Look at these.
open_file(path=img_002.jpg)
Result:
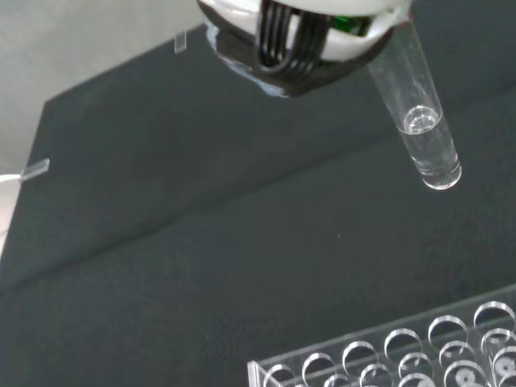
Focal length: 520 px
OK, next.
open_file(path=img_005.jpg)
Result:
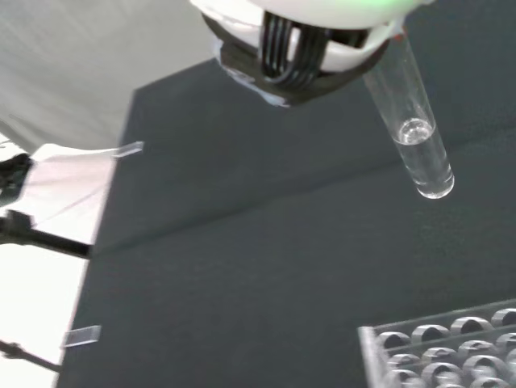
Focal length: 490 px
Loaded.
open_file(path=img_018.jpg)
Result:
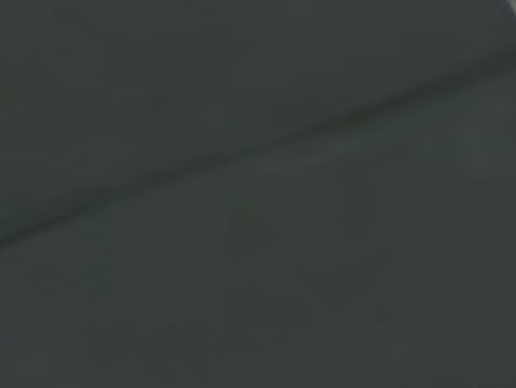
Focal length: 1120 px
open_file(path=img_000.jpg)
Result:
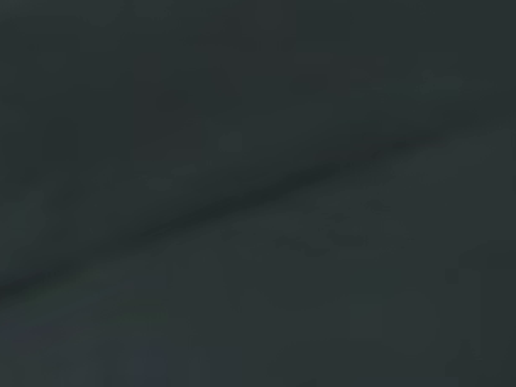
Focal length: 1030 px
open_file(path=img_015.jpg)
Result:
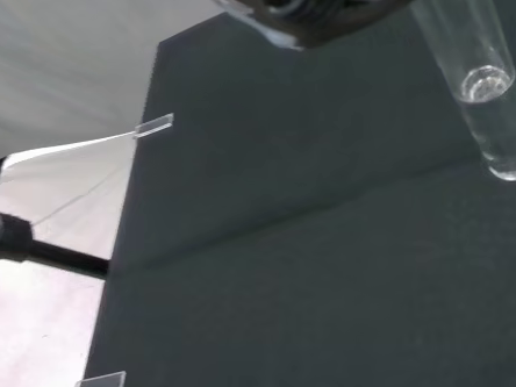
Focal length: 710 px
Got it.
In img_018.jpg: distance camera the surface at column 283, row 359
roughly 45.7 centimeters
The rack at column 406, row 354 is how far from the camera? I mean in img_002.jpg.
roughly 31.0 centimeters
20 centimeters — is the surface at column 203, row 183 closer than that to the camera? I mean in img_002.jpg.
nope
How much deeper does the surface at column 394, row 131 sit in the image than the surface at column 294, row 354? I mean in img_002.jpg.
roughly 16.0 centimeters
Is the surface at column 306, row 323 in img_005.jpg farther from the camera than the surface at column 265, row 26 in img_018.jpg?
nope
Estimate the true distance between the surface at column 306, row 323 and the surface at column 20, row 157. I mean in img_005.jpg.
roughly 279.9 centimeters
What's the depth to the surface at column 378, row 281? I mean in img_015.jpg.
roughly 48.6 centimeters
